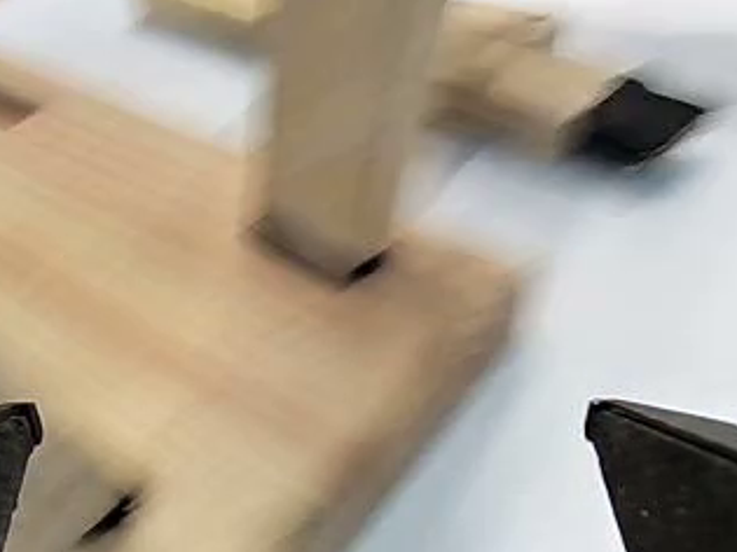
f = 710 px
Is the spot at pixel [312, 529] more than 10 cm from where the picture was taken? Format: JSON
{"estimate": true}

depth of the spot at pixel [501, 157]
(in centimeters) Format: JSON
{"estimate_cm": 26.3}

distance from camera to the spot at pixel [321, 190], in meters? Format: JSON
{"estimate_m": 0.186}

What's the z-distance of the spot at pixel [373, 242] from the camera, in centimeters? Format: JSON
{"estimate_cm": 19.0}

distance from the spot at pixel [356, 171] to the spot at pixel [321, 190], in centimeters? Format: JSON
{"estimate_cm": 1.2}

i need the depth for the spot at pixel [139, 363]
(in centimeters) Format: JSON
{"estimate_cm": 16.7}

